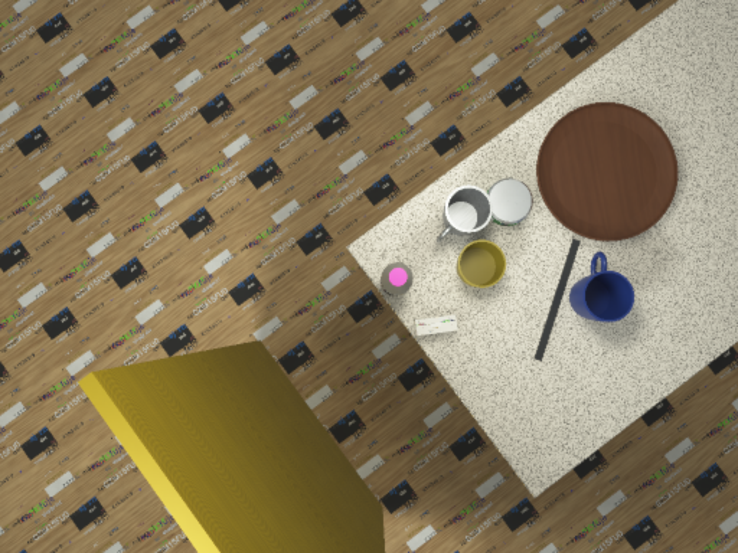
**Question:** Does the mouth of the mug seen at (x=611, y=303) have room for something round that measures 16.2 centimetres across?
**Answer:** no

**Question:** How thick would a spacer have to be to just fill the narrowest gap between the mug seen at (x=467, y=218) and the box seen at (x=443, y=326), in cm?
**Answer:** 13.3 centimetres

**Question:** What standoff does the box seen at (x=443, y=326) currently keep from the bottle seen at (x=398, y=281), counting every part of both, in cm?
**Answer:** 5.1 centimetres

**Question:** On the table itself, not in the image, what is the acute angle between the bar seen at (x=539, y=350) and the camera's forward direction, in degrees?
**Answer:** 23°

